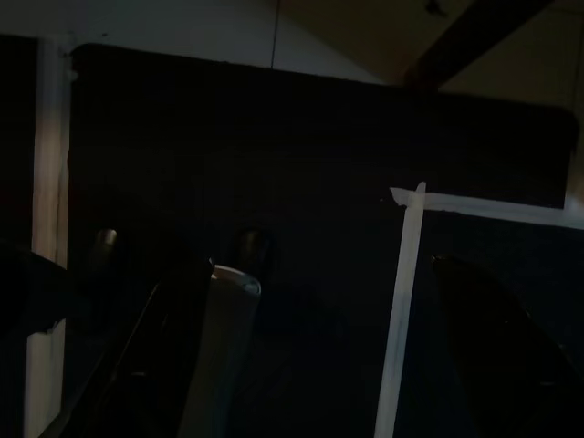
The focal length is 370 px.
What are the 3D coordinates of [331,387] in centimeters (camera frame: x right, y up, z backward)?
(7.3, -31.9, -68.2)

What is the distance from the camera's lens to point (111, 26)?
62.7 centimetres

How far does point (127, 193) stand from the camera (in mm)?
648

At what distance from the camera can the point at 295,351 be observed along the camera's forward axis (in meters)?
0.677

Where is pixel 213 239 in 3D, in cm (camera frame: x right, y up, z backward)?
(-13.8, -4.4, -65.4)

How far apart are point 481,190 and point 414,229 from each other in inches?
5.42

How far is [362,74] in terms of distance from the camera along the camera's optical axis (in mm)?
646

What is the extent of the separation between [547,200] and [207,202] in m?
0.609

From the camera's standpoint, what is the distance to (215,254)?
0.657 metres

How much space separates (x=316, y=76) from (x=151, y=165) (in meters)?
0.328

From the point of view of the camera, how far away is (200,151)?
64.7cm

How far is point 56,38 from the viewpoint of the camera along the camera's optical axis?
0.627 meters

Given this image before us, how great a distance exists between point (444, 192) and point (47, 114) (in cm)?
70.6

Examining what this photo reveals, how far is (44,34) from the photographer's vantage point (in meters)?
0.625

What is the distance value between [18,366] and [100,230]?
29.8 centimetres

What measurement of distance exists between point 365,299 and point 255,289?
46.7 centimetres

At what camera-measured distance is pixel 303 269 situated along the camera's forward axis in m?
0.665

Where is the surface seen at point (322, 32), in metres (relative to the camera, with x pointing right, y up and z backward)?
(0.053, 0.318, -0.643)
